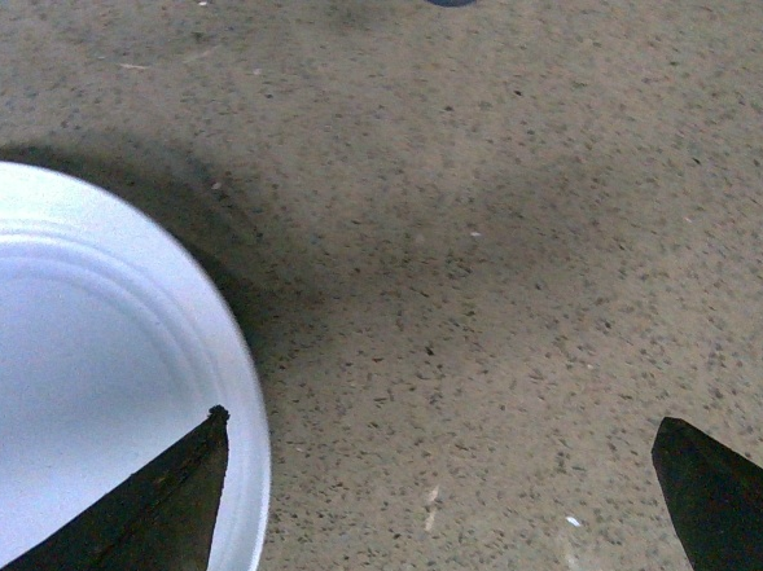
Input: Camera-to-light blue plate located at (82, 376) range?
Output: 199 mm
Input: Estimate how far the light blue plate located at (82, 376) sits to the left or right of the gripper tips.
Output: 129 mm left
